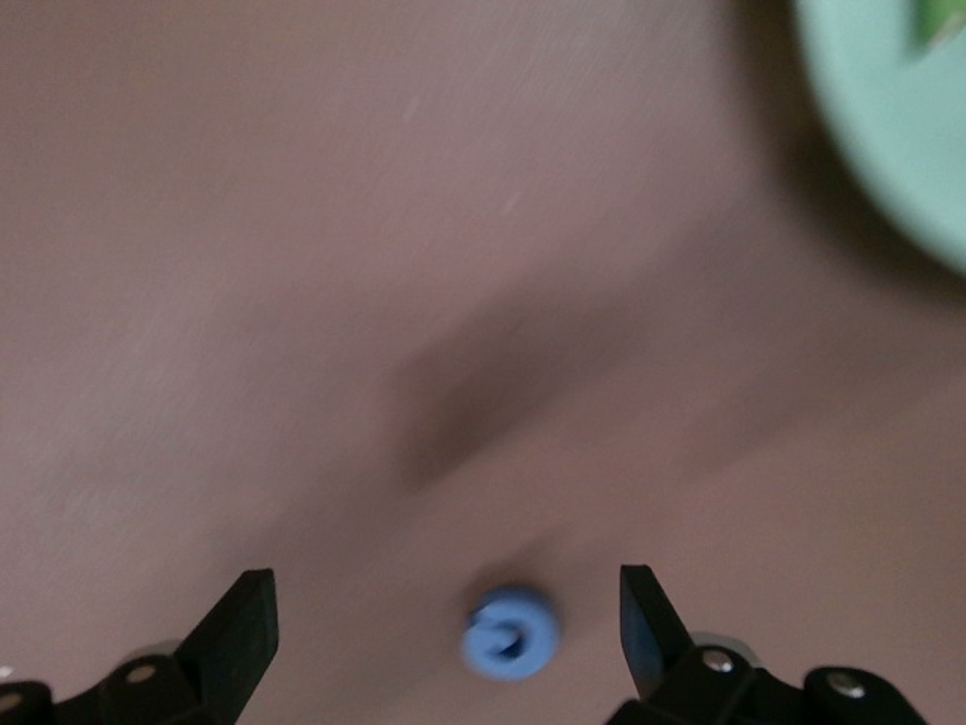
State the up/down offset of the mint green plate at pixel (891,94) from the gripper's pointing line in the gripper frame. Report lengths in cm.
up: 13.5 cm
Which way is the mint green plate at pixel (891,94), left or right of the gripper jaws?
right
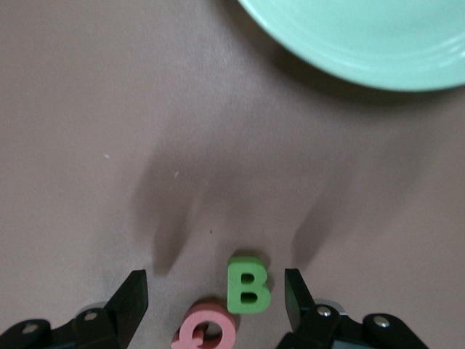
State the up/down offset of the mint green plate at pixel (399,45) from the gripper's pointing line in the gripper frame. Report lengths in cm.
up: 12.7 cm
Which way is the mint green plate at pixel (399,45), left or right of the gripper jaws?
right
